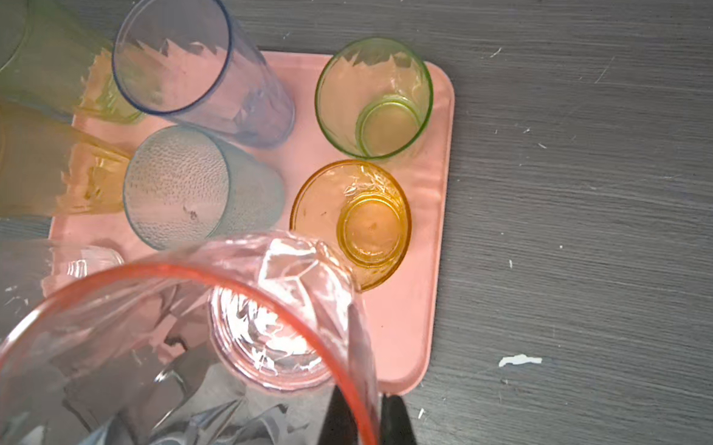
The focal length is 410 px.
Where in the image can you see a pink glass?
(180, 380)

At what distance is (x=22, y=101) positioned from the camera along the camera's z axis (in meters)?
0.313

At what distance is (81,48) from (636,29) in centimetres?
45.8

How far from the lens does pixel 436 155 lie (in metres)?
0.352

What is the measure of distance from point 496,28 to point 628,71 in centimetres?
11.7

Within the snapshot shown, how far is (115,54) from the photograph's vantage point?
0.860 feet

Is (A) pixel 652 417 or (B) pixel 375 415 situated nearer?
(B) pixel 375 415

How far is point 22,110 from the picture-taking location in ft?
1.010

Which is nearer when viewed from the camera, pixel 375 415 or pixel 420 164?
pixel 375 415

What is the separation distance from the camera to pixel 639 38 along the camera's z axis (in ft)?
1.045

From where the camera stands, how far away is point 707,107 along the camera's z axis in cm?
30.5

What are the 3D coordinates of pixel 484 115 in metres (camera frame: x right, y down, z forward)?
(0.114, -0.089, 0.347)

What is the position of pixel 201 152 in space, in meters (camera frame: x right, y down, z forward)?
(-0.099, -0.044, 0.269)

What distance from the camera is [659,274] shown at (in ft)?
1.014

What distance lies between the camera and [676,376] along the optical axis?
0.998ft

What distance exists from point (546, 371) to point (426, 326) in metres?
0.100

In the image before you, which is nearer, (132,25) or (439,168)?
(132,25)

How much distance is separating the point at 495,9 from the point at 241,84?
239 mm
